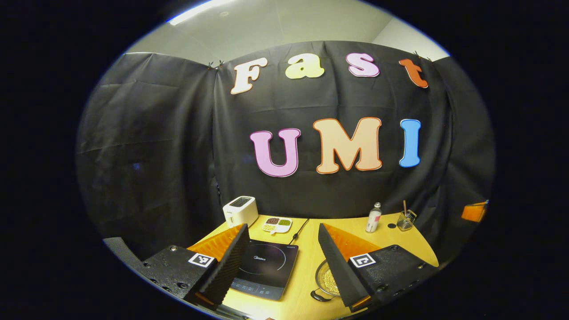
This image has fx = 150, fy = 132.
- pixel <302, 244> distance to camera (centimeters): 55
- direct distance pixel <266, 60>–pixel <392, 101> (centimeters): 81
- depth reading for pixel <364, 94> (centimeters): 54
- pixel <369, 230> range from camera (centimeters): 51
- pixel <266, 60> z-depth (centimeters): 70
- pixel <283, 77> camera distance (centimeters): 68
